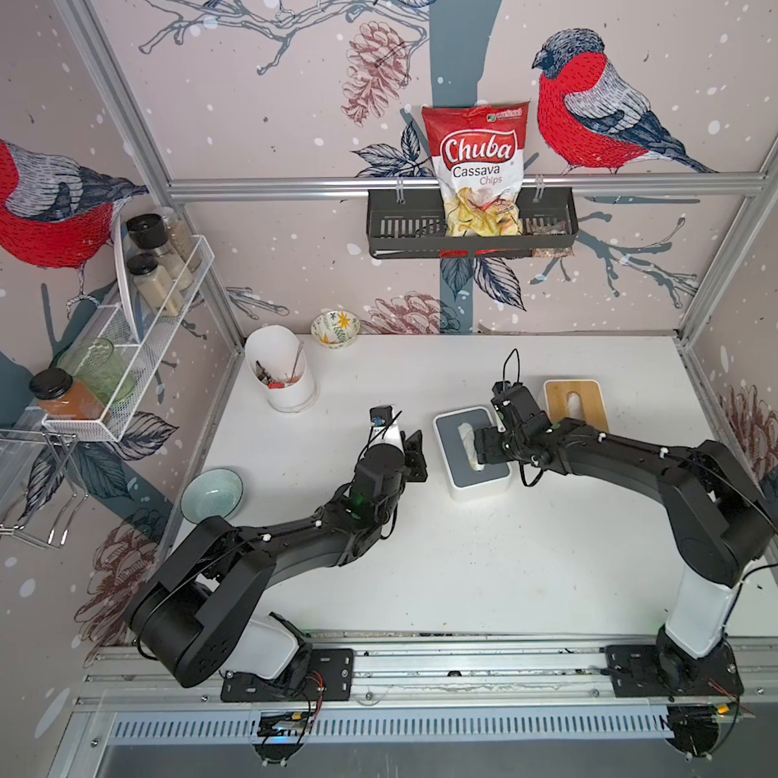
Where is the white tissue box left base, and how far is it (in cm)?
(478, 493), 92.8 cm
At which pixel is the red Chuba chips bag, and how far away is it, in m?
(480, 147), 0.807 m
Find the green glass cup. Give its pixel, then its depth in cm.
(94, 362), 71.2 cm
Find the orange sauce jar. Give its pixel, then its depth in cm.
(58, 394), 59.7 cm
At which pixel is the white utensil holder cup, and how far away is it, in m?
(276, 354), 1.018 m
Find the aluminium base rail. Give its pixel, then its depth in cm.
(426, 705), 72.3 cm
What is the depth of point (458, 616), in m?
0.80
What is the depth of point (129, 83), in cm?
80.6
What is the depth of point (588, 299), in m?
1.22
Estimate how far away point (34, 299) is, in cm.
68.4
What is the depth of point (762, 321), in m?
0.99
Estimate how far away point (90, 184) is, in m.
0.78
